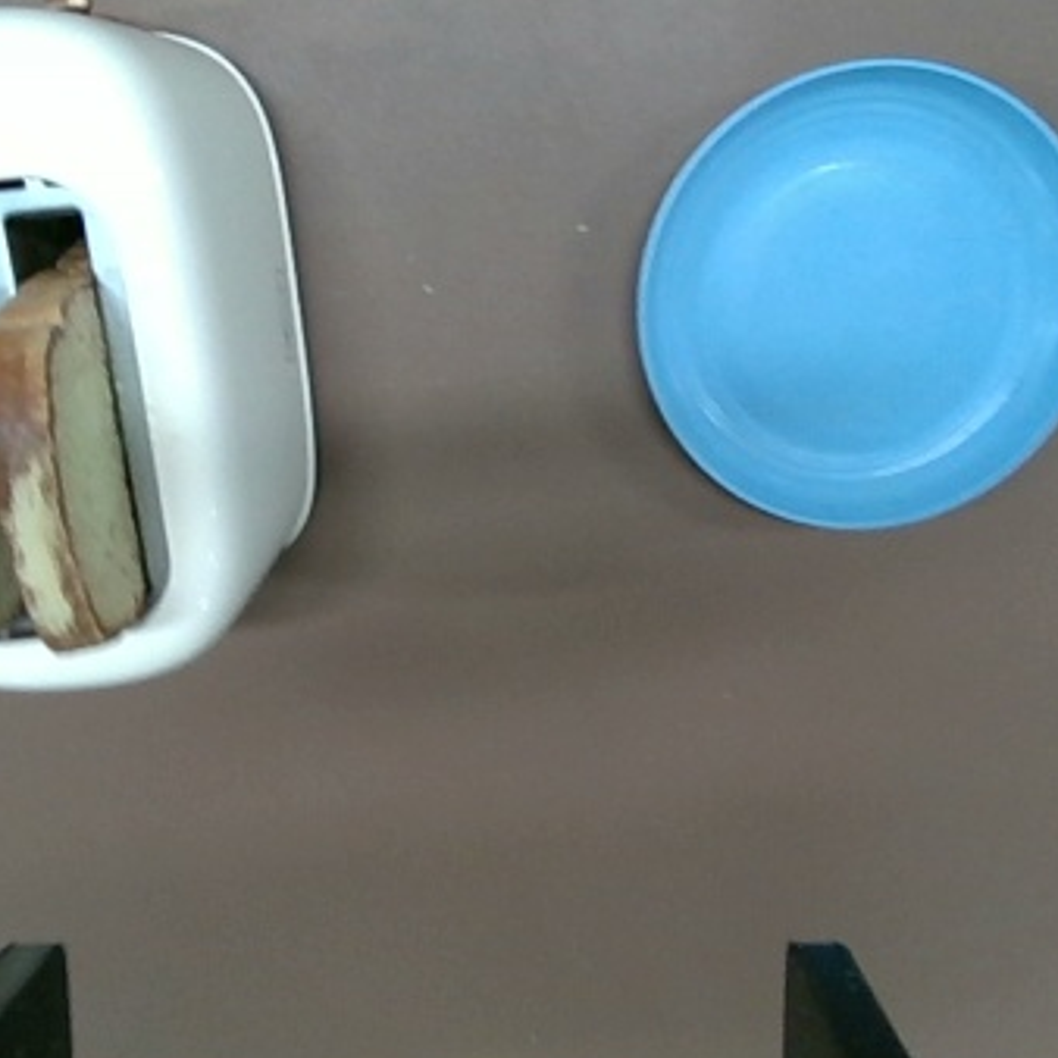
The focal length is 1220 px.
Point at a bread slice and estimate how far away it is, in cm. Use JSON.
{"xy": [54, 452], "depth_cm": 33.0}
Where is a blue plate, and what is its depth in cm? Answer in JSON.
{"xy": [878, 280], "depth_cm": 53.2}
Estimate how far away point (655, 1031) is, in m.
0.649
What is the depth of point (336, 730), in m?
0.602
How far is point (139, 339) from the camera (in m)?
0.385
